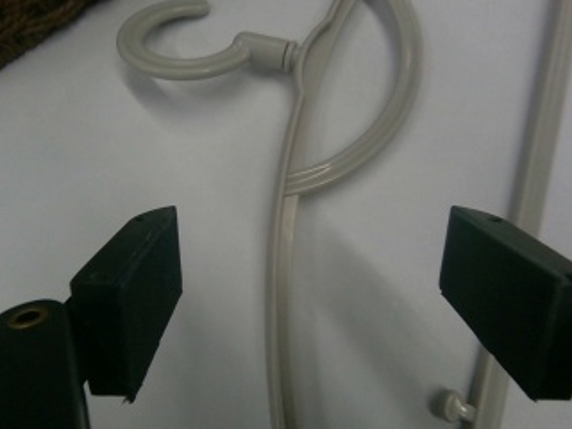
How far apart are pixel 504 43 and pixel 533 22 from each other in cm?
1.7

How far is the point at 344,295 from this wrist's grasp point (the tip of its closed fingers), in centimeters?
4.6

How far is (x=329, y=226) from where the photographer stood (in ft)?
0.512

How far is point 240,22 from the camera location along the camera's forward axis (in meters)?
0.188

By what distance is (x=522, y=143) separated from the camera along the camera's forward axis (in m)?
0.158

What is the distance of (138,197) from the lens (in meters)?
0.167

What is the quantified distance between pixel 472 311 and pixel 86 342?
8.1 centimetres

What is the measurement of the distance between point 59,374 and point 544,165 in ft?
0.566

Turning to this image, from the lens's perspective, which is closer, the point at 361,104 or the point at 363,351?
the point at 363,351

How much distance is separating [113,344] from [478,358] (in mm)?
124

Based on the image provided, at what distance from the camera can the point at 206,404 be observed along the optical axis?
142mm

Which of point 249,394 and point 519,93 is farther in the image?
point 519,93

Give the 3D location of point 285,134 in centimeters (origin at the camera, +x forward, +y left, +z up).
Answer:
(16.9, 0.0, 3.5)

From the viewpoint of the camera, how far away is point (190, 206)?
16.4cm

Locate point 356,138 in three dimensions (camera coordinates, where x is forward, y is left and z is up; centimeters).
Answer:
(16.6, -3.0, 3.2)

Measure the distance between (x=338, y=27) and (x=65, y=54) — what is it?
0.450 ft

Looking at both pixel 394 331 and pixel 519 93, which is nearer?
pixel 394 331

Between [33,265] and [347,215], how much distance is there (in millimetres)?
135

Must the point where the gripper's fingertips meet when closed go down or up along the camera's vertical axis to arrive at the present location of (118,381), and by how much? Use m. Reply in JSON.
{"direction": "down", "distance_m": 0.024}

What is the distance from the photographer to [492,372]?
13.5 cm

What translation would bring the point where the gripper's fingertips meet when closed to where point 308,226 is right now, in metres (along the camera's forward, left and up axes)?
(0.044, -0.003, 0.002)

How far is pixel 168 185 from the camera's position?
167 millimetres

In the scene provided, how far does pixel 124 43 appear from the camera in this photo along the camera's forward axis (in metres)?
0.176

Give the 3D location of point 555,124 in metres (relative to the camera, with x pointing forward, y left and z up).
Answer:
(0.159, -0.109, 0.037)

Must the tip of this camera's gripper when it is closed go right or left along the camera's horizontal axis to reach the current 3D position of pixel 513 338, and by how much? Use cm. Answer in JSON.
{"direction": "right", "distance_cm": 4.0}
